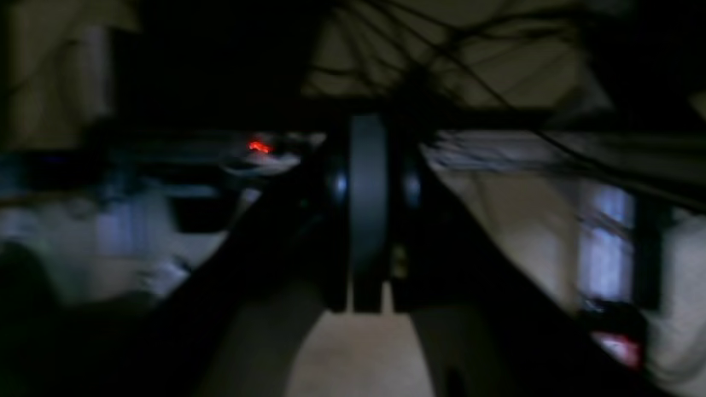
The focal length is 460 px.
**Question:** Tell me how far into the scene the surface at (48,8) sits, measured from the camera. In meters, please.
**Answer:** about 0.688 m

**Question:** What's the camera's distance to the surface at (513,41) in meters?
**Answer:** about 0.569 m

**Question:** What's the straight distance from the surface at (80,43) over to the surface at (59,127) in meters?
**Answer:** about 0.135 m

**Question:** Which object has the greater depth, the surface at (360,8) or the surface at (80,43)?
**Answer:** the surface at (80,43)

